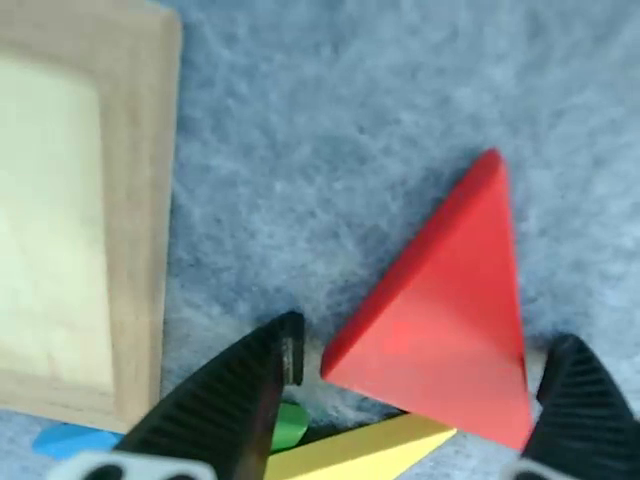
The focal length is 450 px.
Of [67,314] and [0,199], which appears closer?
[0,199]

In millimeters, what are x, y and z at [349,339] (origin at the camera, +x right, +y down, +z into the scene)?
(4, 24, 108)

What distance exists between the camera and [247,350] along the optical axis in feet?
0.328

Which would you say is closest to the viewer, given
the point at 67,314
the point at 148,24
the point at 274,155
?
the point at 148,24

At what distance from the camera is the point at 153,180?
0.081m

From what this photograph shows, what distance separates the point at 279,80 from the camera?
77 millimetres

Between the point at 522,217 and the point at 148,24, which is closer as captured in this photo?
the point at 148,24

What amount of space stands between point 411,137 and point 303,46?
2.4 cm

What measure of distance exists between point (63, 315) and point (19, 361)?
2.8cm

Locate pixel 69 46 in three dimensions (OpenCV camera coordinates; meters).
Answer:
(-0.039, -0.029, 0.067)

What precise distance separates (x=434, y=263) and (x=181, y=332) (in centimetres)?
7.0

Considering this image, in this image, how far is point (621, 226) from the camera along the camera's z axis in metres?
0.090

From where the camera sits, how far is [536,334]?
11.0cm

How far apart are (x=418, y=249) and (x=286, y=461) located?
82 millimetres

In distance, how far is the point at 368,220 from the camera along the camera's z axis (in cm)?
9.3

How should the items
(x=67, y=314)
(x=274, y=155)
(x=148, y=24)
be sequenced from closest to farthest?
1. (x=148, y=24)
2. (x=274, y=155)
3. (x=67, y=314)

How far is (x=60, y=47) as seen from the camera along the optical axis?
68 millimetres

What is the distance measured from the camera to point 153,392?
127 mm

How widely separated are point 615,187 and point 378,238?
46mm

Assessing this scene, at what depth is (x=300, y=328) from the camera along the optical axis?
0.109 meters

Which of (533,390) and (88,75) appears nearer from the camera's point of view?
(88,75)

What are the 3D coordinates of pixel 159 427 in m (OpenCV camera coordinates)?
(-0.031, 0.033, 0.081)

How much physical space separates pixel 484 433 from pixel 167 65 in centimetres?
11.7
